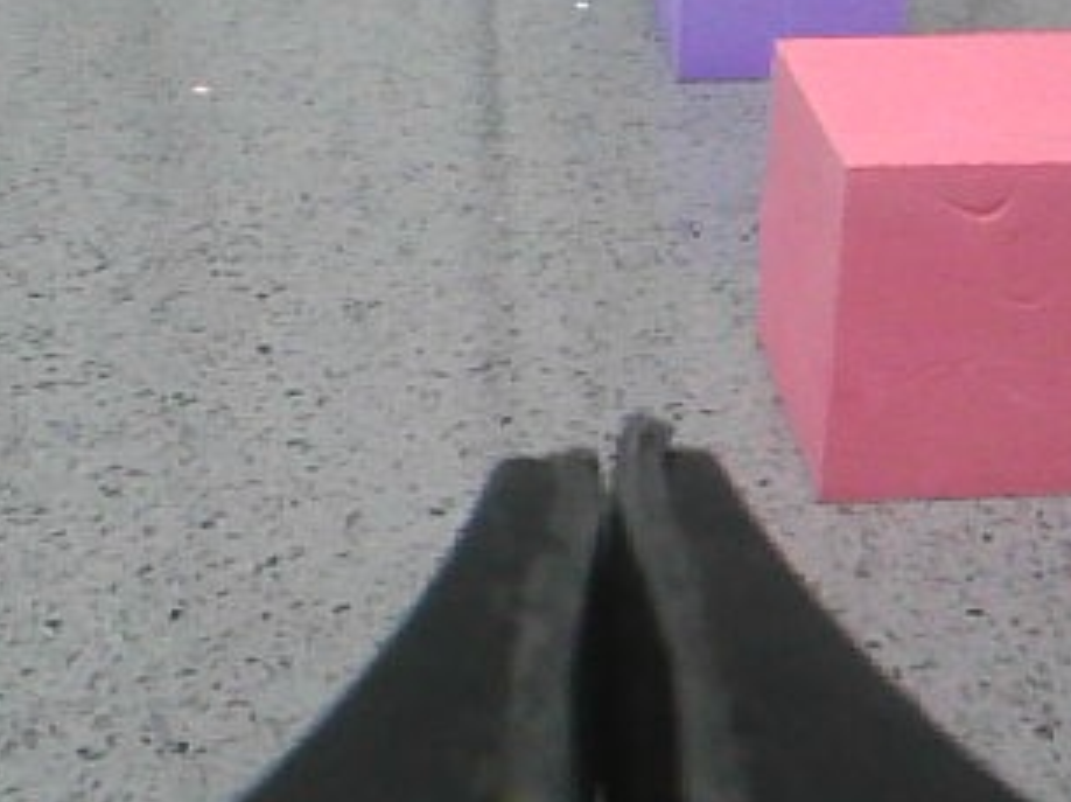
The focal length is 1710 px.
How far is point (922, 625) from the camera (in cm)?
25.3
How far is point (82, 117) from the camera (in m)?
0.440
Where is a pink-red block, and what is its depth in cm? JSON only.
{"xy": [992, 208], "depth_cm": 26.2}
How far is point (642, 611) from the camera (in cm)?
9.9
